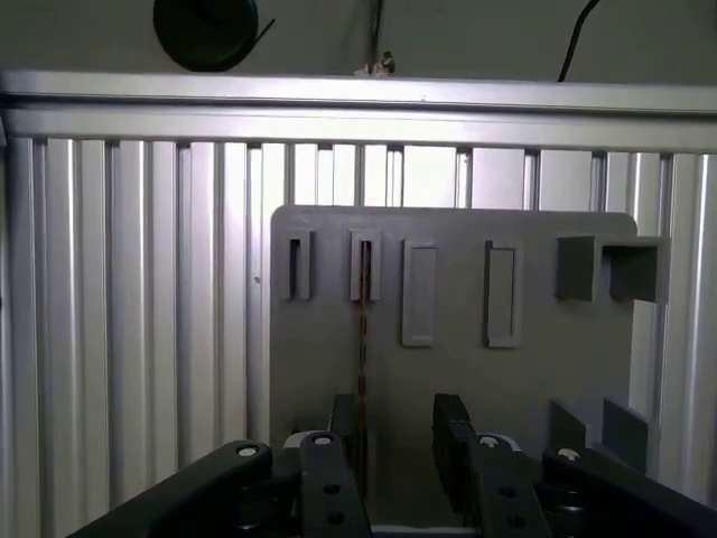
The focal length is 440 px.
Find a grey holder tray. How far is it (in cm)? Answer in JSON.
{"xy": [501, 308], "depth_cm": 24.2}
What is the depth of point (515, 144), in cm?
25.1
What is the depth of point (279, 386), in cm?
24.6
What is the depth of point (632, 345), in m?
0.257
